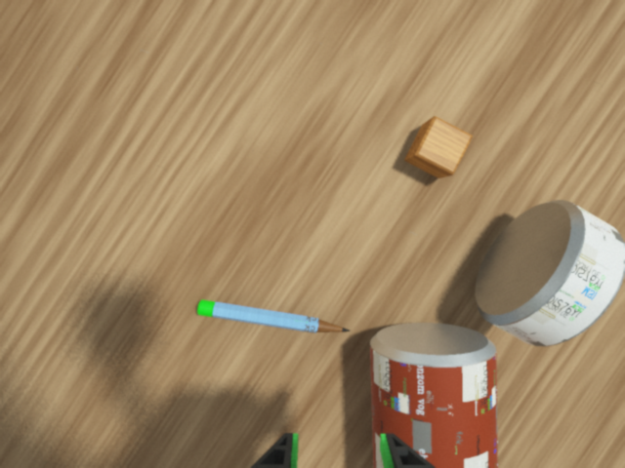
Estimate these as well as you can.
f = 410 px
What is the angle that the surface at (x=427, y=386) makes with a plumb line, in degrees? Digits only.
67
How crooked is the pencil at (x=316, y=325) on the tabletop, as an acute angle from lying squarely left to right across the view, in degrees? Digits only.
10
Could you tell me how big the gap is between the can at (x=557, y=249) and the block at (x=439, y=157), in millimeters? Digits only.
55
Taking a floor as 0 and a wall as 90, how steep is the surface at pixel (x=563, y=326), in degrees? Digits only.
37
